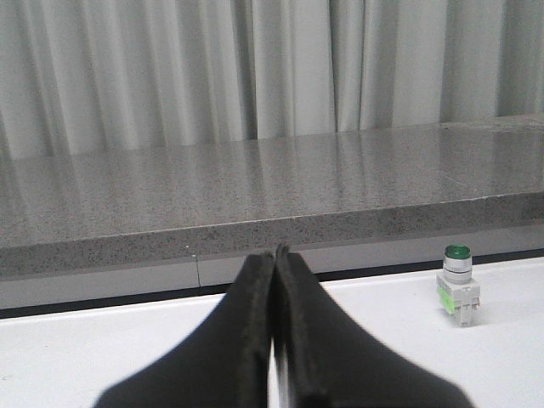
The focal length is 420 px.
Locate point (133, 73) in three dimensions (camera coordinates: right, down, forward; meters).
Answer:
(-0.350, -0.280, 1.051)

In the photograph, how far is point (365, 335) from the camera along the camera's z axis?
76 mm

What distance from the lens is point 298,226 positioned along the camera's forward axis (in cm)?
52.4

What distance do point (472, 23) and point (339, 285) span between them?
2.999 feet

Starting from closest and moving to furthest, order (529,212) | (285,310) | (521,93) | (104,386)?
(285,310), (104,386), (529,212), (521,93)

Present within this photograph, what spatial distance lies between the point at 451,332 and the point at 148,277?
14.13 inches

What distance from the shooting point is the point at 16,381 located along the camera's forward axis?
415 mm

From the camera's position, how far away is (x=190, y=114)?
108.2 cm

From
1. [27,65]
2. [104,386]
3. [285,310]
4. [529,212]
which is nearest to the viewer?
[285,310]

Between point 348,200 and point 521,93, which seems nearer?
point 348,200

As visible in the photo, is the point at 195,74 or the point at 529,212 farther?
the point at 195,74

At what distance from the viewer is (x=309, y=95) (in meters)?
1.10

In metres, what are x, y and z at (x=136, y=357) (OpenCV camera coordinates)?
(-0.141, 0.179, 0.436)

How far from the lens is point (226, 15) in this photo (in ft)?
3.35

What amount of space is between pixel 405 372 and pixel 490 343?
412 mm

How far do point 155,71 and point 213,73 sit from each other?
14.6cm

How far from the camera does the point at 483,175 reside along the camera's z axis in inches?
24.02

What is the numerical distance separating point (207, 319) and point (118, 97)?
1.08m

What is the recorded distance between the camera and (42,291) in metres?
0.53

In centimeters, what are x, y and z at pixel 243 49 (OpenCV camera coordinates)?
(-7.5, -34.7, 107.2)

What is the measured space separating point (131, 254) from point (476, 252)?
0.44 m

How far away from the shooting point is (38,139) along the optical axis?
110.1 cm

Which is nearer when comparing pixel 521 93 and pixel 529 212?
pixel 529 212
